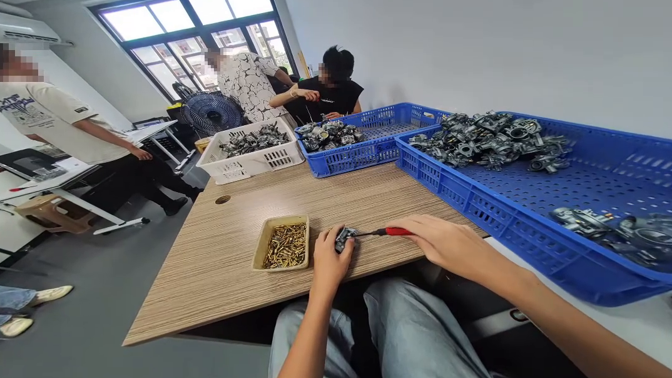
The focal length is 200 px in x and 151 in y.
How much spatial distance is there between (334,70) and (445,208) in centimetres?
112.4

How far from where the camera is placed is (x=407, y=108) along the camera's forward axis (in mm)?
1007

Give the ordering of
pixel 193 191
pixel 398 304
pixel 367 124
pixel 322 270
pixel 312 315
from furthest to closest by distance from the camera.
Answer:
1. pixel 193 191
2. pixel 367 124
3. pixel 398 304
4. pixel 322 270
5. pixel 312 315

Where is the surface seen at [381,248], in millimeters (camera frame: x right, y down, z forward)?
(102, 177, 465)

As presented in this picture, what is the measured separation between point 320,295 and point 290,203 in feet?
1.252

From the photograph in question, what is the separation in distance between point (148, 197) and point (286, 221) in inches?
97.42

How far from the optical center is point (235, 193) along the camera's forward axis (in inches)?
30.09

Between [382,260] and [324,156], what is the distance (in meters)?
0.453

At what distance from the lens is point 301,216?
1.773 feet

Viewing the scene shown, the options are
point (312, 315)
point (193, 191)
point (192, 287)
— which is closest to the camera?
point (312, 315)

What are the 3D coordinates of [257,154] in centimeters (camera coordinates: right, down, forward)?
(-32.0, -18.6, 77.8)

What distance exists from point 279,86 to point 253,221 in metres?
1.797

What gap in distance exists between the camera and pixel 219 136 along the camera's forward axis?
1162 mm

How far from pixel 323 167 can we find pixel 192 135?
4.590m

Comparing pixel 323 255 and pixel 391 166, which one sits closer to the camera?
pixel 323 255

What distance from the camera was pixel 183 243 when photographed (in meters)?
0.587

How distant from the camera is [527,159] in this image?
2.073 feet

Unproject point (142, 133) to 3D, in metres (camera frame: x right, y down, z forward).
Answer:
(-2.812, -1.055, 2.674)

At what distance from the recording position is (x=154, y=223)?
76.88 inches

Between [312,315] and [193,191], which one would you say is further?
[193,191]

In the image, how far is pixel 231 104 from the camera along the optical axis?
161.3 centimetres

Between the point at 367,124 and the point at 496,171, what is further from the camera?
the point at 367,124

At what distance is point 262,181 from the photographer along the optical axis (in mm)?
819
